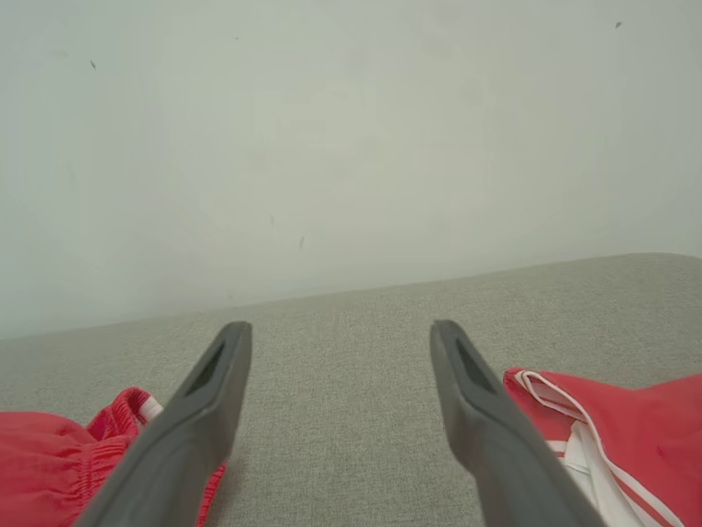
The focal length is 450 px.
Q: Is the separation between the surface at x=488, y=224 and the camera under 100 cm?
(A) No
(B) Yes
A: (B)
Q: Is the surface at x=640, y=94 less than 90 cm away from where the picture was taken?
(A) No
(B) Yes
A: (B)
Q: Quick check: how far is the surface at x=488, y=224 from the surface at x=424, y=228?
(A) 8 cm
(B) 81 cm
(C) 17 cm
(D) 37 cm
A: (A)
Q: I want to know how far the surface at x=111, y=257 is from the camera.
(A) 91 cm
(B) 59 cm
A: (B)
Q: the depth at the surface at x=223, y=50?
(A) 47 cm
(B) 6 cm
(C) 24 cm
(D) 12 cm
A: (A)
Q: The surface at x=424, y=228: how much farther than the surface at x=160, y=78?
(A) 5 cm
(B) 8 cm
(C) 12 cm
A: (B)
Q: What's the distance to the surface at x=16, y=387 from the camera position?
(A) 52 cm
(B) 26 cm
(C) 37 cm
(D) 75 cm
A: (C)
Q: How much is the distance from the surface at x=16, y=387 to the surface at x=640, y=94?
(A) 67 cm
(B) 18 cm
(C) 34 cm
A: (A)
